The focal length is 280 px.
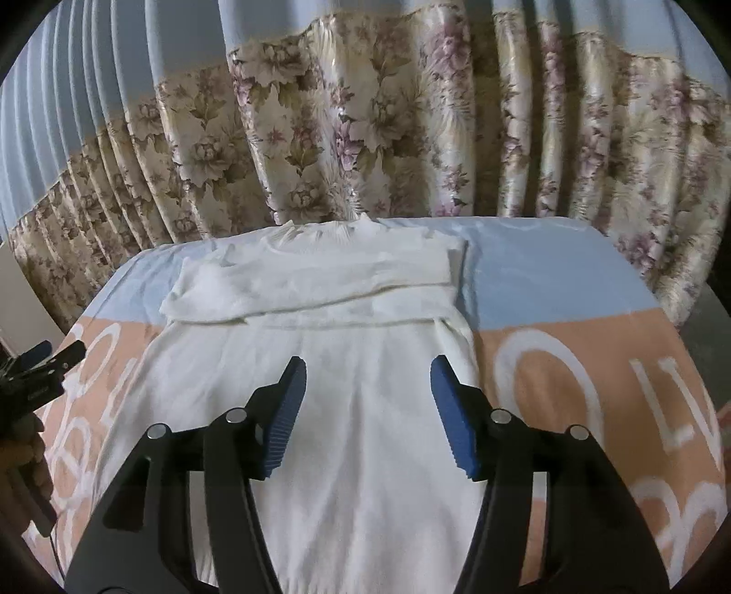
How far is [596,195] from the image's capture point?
440 mm

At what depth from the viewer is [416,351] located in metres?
0.245

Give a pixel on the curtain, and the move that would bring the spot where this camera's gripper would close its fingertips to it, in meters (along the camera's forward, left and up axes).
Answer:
[389,137], offset (0.422, -0.049, 0.375)

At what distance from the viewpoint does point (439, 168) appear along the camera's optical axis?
53.5 centimetres

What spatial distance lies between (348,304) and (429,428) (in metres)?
0.158

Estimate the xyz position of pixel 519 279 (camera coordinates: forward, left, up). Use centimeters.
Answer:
(30.1, -18.2, 1.6)

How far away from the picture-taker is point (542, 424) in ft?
0.568

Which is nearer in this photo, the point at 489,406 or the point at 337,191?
the point at 489,406

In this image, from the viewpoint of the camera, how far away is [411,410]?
0.201 m

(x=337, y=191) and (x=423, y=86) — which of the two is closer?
(x=423, y=86)

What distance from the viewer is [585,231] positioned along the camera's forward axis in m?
0.362

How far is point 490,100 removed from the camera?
17.53 inches

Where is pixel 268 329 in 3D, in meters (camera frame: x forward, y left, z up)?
(0.290, 0.105, -0.040)

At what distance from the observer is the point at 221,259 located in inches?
16.17

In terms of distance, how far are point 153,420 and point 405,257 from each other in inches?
13.86

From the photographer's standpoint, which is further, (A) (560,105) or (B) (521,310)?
(A) (560,105)

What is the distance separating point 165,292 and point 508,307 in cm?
50.1

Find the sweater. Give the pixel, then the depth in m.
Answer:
(357, 411), 0.207 m

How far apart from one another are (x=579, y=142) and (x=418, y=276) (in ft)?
1.687
